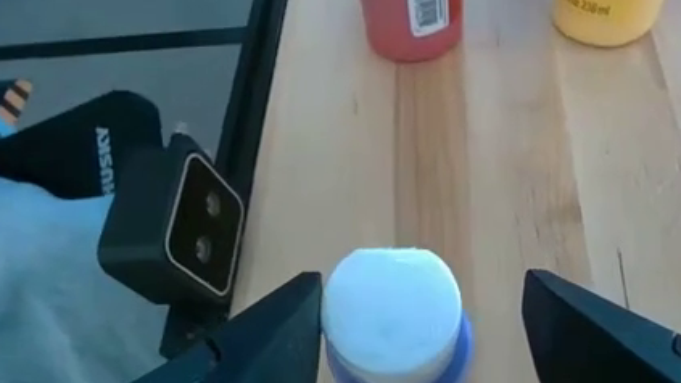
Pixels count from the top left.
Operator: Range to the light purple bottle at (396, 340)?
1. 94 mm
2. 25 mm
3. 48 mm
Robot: 1. 94 mm
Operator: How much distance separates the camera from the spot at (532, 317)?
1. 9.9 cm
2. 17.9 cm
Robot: 1. 9.9 cm
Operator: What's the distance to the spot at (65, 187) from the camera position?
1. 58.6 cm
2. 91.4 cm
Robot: 1. 58.6 cm
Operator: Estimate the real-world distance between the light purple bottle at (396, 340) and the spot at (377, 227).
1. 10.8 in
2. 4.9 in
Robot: 2. 4.9 in
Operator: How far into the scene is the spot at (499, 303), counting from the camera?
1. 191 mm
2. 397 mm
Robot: 1. 191 mm
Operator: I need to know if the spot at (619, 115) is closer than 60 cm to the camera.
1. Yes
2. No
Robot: 1. Yes
